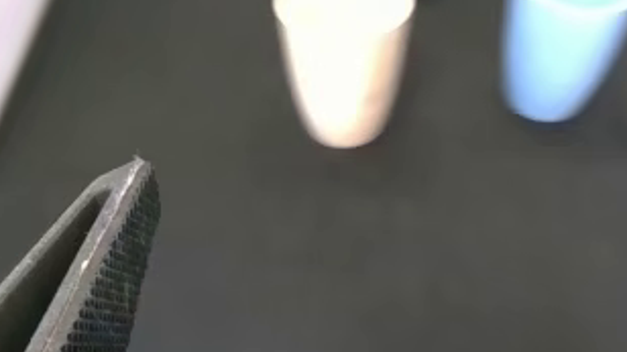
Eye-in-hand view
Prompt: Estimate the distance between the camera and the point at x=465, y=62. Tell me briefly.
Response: Roughly 51.8 cm.

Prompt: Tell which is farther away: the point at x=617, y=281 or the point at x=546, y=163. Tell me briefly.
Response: The point at x=546, y=163 is deeper.

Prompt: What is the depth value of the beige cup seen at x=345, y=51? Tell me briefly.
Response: Close to 38.7 cm.

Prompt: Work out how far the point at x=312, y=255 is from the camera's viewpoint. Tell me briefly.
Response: The point at x=312, y=255 sits about 40.3 cm away.

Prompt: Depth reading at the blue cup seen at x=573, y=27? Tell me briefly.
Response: Approximately 39.8 cm.

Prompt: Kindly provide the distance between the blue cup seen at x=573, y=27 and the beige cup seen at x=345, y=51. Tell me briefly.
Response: Around 14.1 cm.

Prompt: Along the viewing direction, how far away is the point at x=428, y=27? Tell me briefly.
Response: 54.9 cm, roughly.

